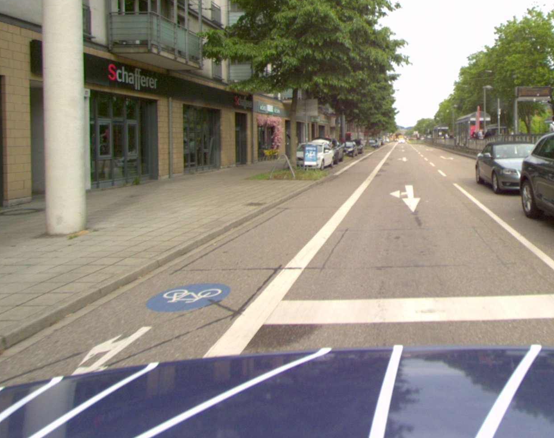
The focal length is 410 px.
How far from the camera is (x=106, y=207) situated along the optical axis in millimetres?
11848

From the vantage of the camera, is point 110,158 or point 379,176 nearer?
point 110,158

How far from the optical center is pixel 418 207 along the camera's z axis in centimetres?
1023

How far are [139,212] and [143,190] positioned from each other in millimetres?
4568

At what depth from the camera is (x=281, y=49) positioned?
14.4 m

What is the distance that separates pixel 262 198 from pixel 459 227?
6.10 m

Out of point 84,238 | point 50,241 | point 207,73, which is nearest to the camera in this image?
point 50,241

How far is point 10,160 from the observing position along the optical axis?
11.5m

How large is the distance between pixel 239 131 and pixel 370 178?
9783 mm

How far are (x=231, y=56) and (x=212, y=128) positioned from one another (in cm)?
705

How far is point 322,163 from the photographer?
2086 cm

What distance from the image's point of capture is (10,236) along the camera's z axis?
8.90 metres

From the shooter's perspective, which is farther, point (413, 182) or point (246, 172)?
point (246, 172)

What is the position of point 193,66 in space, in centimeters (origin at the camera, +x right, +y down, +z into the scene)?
(-292, -559, 1579)

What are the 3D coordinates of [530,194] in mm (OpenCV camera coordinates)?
(4324, -305, 6237)

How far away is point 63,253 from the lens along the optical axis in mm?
7276

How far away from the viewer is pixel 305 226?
27.7ft

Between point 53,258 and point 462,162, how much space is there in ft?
78.9

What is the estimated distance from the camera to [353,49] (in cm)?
1422

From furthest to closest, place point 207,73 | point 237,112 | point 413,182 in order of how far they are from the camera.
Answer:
point 237,112
point 207,73
point 413,182

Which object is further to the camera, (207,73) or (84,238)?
(207,73)

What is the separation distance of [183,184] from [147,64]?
4305mm

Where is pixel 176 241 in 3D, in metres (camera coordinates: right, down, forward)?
(-1.48, 0.30, 7.58)
